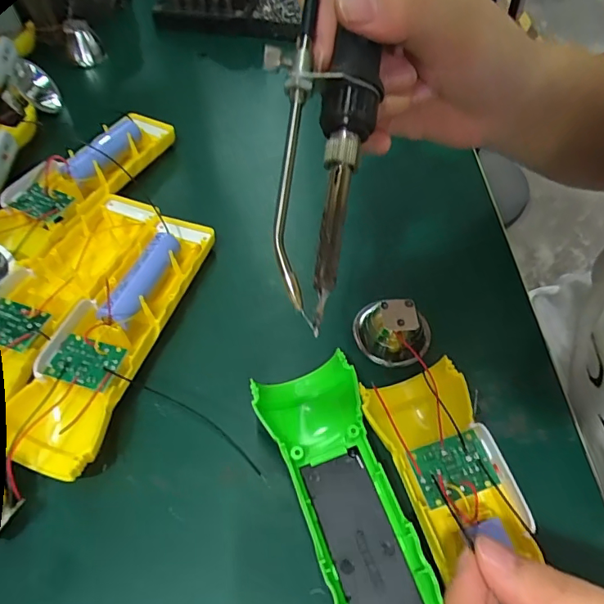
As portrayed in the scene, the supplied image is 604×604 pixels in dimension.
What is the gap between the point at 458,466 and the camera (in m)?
0.217

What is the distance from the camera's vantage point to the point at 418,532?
8.14 inches

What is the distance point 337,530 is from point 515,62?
21.4cm

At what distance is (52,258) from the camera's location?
295 mm

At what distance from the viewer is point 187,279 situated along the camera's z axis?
0.948 feet

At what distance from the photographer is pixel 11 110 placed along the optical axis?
1.292ft

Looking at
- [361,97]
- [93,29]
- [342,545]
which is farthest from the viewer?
[93,29]

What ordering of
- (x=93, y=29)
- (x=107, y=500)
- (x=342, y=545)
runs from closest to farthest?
1. (x=342, y=545)
2. (x=107, y=500)
3. (x=93, y=29)

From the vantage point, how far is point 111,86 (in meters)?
0.438

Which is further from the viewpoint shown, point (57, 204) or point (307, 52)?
point (57, 204)

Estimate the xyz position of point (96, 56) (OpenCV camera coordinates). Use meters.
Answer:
(-0.189, -0.227, 0.446)

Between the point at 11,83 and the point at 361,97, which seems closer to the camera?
the point at 361,97

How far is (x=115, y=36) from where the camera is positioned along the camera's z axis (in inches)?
18.02

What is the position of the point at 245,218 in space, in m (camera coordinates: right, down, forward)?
(-0.041, -0.060, 0.345)

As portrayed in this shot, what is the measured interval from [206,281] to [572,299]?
0.247 metres

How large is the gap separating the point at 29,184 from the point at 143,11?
0.898ft

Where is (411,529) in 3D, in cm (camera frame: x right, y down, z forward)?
(4.7, 9.8, 20.8)

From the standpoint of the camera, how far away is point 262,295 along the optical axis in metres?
0.321

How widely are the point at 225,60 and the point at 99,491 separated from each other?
383mm

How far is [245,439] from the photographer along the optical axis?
0.849 feet

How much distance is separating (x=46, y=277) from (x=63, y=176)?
0.073m

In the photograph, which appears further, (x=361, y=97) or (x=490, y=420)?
(x=490, y=420)

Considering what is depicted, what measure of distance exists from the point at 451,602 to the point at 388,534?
7.3 cm
